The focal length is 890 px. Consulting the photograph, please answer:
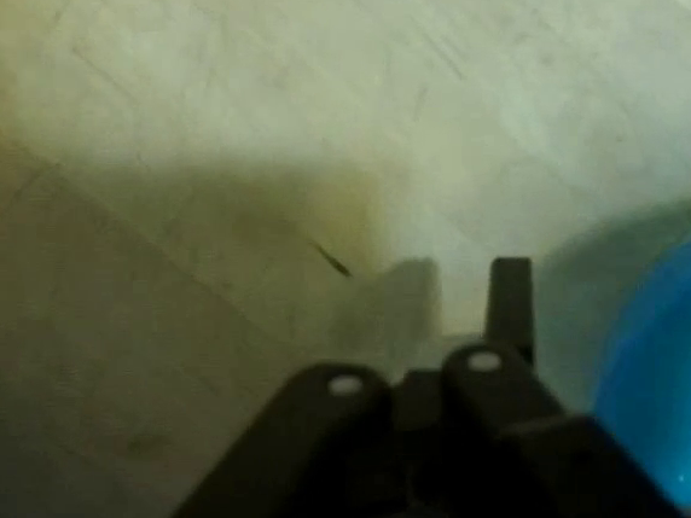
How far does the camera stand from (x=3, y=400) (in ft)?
0.736

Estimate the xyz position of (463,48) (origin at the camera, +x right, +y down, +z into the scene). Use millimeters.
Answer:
(26, -46, 192)

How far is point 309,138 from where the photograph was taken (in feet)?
0.660

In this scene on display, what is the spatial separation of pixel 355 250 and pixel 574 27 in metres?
0.071

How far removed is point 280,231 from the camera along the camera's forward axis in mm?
208

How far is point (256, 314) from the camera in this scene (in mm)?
214

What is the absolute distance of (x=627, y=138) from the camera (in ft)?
0.639

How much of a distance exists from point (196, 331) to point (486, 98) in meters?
0.086

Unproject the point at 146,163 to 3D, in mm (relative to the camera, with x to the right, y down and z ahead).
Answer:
(-43, -21, 206)

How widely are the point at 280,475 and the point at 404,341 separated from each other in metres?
0.113

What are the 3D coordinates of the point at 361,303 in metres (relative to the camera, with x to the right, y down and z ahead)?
(0.004, 0.010, 0.212)

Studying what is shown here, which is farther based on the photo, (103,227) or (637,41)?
(103,227)

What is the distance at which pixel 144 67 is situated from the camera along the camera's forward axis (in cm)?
20.0

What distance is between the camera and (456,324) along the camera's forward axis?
0.693ft

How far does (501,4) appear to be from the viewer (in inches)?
7.44

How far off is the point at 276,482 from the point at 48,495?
147 millimetres

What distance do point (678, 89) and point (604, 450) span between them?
12.3cm

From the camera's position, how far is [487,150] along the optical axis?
198mm

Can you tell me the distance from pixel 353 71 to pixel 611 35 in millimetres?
58
